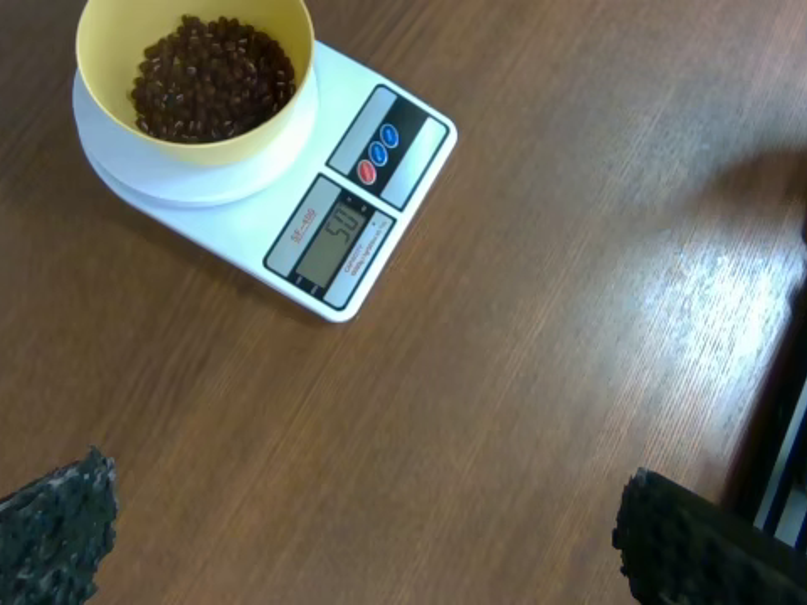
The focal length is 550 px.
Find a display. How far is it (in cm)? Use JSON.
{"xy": [343, 226], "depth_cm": 33.1}
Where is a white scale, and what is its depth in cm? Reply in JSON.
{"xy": [301, 212], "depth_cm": 32.7}
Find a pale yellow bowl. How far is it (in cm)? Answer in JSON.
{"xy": [123, 24], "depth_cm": 29.7}
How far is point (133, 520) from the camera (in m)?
0.305
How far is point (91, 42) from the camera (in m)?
0.277
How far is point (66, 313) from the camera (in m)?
0.328
